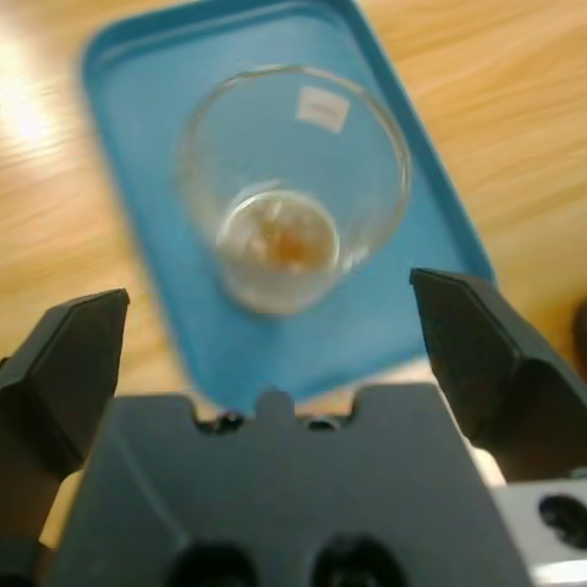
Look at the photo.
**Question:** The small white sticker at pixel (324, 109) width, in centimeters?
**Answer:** roughly 2.8 cm

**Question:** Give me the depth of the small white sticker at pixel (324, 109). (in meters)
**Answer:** roughly 0.211 m

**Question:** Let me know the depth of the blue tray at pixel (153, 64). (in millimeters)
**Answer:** roughly 210 mm

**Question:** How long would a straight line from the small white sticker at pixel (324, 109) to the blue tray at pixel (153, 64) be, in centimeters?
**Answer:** roughly 10.3 cm

